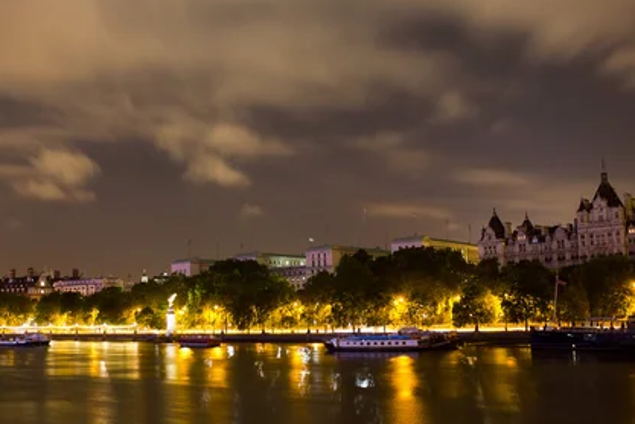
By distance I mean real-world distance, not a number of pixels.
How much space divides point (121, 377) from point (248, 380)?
10638 mm

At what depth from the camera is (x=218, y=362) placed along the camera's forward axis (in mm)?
79153

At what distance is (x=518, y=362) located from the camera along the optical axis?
7209cm

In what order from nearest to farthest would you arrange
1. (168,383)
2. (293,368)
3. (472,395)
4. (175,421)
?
(175,421), (472,395), (168,383), (293,368)

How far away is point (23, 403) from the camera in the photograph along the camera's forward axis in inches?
1847

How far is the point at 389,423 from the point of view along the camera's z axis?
3753 centimetres

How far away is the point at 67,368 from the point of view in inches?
2898

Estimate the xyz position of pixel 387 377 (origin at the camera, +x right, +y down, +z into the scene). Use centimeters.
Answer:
(493, 1171, 5999)

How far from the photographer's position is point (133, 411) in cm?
4229

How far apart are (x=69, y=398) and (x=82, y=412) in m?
6.94

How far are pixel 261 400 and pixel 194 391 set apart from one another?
23.3 feet

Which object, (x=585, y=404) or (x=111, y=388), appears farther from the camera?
(x=111, y=388)

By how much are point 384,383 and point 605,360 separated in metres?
28.1

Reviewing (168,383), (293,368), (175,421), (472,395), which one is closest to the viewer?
(175,421)

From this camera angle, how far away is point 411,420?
125 feet

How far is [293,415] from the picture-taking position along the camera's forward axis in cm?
4050

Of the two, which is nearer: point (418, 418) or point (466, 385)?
point (418, 418)

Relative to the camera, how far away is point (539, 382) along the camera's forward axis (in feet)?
181

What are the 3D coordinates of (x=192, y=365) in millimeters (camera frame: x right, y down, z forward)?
(-11257, 13826, 75479)

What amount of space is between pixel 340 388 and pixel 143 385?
13552 millimetres

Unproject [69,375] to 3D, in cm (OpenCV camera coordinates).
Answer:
(-1937, 1281, 6482)

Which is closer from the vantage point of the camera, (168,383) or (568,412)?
(568,412)

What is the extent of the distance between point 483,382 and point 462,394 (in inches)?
294
